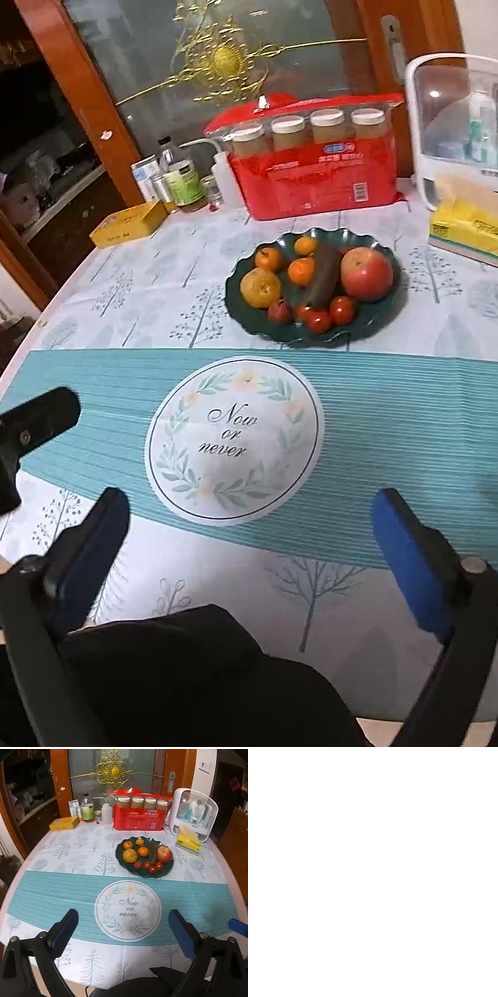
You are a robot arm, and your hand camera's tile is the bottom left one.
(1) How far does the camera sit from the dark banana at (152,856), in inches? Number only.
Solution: 16.2
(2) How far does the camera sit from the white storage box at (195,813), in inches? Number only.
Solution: 20.8
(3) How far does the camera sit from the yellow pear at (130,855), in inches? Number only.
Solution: 16.7
